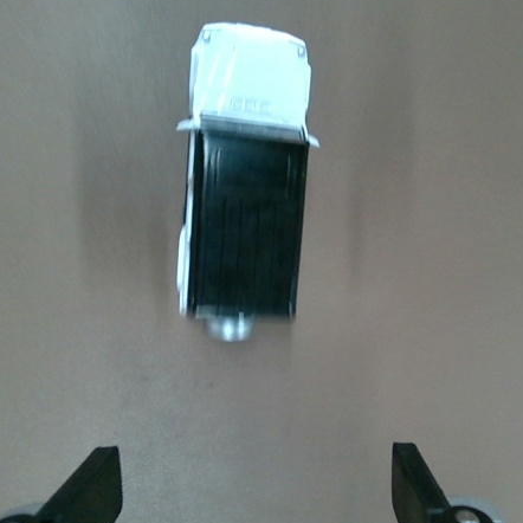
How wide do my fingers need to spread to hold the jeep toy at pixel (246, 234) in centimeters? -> 4.4cm
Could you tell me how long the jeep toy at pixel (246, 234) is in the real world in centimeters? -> 13.3cm
